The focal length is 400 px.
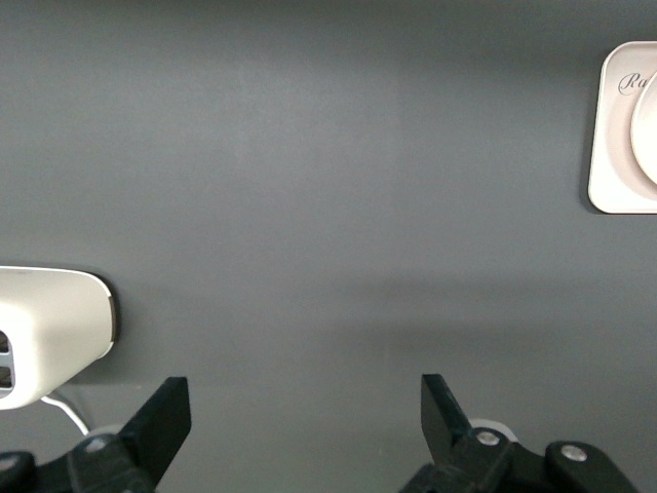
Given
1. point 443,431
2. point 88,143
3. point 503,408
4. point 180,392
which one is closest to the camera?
point 443,431

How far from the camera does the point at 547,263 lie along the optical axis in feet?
1.874

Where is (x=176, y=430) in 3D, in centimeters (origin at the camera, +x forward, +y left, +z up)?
(14.0, 5.5, -6.4)

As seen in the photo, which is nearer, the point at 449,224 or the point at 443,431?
the point at 443,431

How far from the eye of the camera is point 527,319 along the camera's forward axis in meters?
0.586

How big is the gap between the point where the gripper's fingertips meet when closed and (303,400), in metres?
0.481

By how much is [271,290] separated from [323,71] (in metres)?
0.314

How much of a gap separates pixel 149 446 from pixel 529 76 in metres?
0.599

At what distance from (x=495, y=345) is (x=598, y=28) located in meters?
0.454

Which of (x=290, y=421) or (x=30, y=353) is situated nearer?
(x=30, y=353)

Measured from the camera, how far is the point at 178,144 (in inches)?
21.80

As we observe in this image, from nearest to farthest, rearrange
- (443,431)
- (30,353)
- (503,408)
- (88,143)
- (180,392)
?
(443,431) < (180,392) < (30,353) < (88,143) < (503,408)

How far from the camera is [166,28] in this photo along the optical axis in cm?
52.9

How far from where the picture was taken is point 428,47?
527mm

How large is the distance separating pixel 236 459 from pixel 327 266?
34.8cm

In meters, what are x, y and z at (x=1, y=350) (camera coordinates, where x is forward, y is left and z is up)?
(0.447, 0.374, -0.113)

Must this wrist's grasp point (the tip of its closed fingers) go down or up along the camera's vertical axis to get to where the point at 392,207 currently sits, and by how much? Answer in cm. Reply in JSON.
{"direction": "up", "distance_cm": 12.3}

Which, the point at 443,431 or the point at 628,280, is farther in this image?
the point at 628,280

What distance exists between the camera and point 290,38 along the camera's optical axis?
0.528 m

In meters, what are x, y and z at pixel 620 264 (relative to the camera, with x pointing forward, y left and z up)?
(0.569, -0.417, -0.020)

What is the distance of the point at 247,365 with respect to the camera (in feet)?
1.987

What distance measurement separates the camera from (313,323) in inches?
23.34

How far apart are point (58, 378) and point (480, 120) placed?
2.086 feet

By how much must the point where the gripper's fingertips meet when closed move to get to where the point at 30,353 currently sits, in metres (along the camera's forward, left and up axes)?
(0.273, 0.324, -0.052)

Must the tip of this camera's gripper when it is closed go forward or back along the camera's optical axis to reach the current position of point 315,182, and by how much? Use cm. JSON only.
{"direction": "forward", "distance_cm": 39.5}

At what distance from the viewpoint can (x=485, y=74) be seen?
1.744ft

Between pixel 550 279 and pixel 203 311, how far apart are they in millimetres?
512
